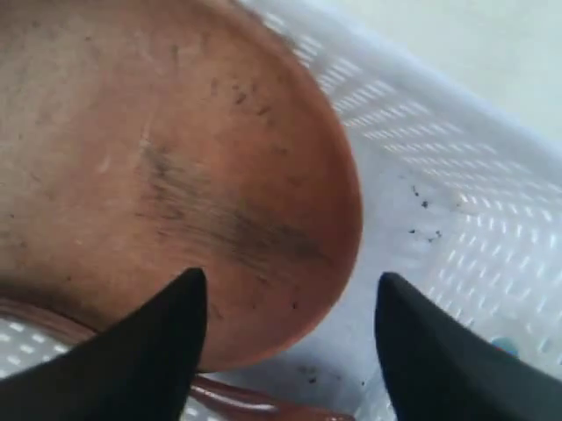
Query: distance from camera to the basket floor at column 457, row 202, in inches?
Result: 7.3 inches or so.
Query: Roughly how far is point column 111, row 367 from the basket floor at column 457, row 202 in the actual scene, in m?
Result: About 0.157 metres apart.
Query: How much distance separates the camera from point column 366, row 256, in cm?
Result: Close to 18.6 centimetres.
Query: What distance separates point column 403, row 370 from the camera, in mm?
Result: It's about 97 millimetres away.
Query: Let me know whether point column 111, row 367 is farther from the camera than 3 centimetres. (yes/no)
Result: Yes
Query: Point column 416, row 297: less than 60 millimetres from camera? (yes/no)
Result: No
